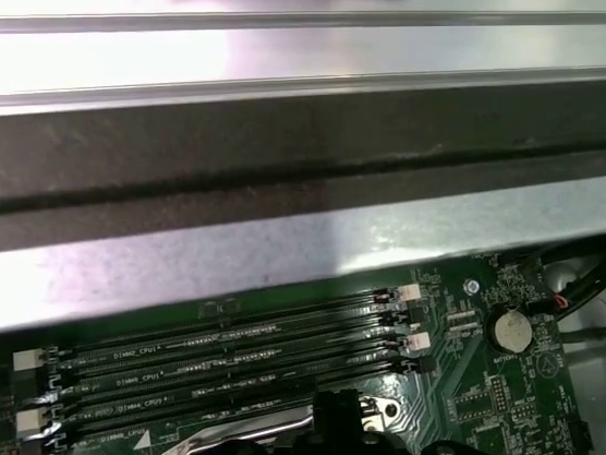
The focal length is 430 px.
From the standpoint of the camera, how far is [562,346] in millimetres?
211

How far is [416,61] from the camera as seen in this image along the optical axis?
25.1 centimetres

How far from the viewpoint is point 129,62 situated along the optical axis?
0.718 ft

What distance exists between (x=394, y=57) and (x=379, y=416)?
0.627 feet

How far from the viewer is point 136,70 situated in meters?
0.219

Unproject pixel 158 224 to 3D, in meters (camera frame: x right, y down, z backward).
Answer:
(-0.013, 0.000, -0.039)

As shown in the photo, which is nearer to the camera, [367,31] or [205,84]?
[205,84]

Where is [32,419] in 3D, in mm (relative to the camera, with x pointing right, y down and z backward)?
(-93, 66, -146)

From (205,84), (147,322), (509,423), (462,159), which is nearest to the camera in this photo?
(462,159)

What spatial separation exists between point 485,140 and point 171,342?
158 mm

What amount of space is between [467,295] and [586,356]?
8.8 cm

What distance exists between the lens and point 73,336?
16.8 cm

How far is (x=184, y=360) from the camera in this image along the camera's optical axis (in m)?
0.174

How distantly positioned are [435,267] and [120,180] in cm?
18.7

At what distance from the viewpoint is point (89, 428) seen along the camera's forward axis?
0.163m

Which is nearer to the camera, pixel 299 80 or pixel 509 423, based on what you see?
pixel 509 423

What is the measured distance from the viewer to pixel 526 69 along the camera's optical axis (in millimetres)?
264

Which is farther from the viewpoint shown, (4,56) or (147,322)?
(4,56)

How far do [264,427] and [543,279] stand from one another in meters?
0.154

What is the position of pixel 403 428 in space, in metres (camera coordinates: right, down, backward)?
(0.044, 0.088, -0.187)

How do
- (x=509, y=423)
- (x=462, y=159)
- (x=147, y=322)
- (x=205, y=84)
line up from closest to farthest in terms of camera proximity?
(x=462, y=159) → (x=147, y=322) → (x=509, y=423) → (x=205, y=84)

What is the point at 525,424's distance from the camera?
0.653 ft

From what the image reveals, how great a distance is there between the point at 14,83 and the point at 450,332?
237 millimetres
